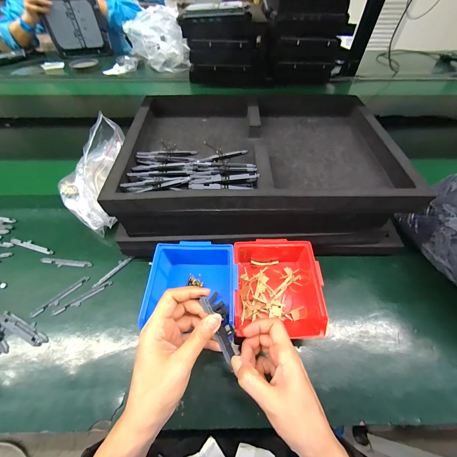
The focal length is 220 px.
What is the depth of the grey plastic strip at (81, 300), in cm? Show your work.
Edge pixels: (53, 315), (111, 281)
Physical size ≈ 11.2 cm
Size in pixels = sqrt((111 - 53)^2 + (315 - 281)^2) = 67 px
Distance = focal length * physical size / size in pixels = 220 * 11.2 / 67 = 36.8 cm
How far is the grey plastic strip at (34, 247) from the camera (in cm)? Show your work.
Edge pixels: (10, 239), (53, 252)
Physical size ≈ 8.4 cm
Size in pixels = sqrt((53 - 10)^2 + (252 - 239)^2) = 45 px
Distance = focal length * physical size / size in pixels = 220 * 8.4 / 45 = 41.1 cm
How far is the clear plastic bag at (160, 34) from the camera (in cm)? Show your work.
Edge pixels: (150, 6), (171, 72)
Physical size ≈ 27.1 cm
Size in pixels = sqrt((171 - 150)^2 + (72 - 6)^2) = 69 px
Distance = focal length * physical size / size in pixels = 220 * 27.1 / 69 = 86.4 cm
